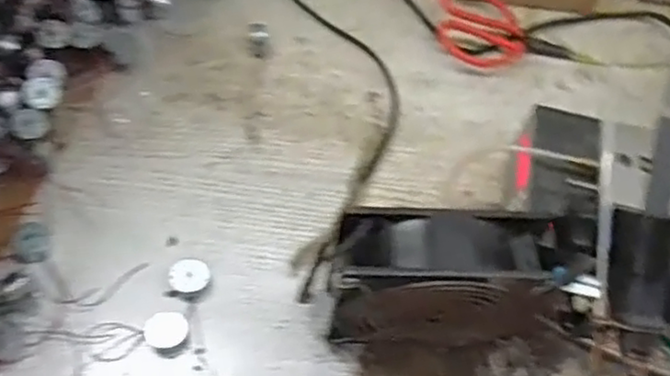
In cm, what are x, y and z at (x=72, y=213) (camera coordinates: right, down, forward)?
(-17.8, 1.7, 46.0)

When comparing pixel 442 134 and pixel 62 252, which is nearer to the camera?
pixel 62 252

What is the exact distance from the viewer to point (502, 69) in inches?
22.41

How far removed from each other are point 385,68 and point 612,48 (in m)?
0.217

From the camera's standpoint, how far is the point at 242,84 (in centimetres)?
53.9

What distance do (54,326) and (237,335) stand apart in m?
0.113

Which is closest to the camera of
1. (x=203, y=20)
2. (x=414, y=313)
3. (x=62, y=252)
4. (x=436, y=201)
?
(x=414, y=313)

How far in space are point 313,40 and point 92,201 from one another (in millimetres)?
225

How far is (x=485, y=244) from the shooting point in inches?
14.25

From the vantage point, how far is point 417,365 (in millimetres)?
440

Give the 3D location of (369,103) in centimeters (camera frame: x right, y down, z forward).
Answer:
(2.8, -6.8, 54.1)

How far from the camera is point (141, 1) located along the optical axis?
541 mm

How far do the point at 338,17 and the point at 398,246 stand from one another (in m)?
0.282

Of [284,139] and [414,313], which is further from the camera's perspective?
[284,139]

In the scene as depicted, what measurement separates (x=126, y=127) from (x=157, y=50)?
7.1 cm

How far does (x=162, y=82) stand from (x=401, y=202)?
0.694 feet

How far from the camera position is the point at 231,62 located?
54.8cm

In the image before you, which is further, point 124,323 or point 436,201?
point 436,201

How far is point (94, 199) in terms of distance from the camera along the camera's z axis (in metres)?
0.468

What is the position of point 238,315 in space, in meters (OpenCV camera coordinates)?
(-0.064, 0.084, 0.447)

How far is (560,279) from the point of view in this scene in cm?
41.0

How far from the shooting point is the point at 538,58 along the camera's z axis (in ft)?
1.891

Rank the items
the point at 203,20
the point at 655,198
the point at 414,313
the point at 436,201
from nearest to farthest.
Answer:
the point at 655,198, the point at 414,313, the point at 436,201, the point at 203,20
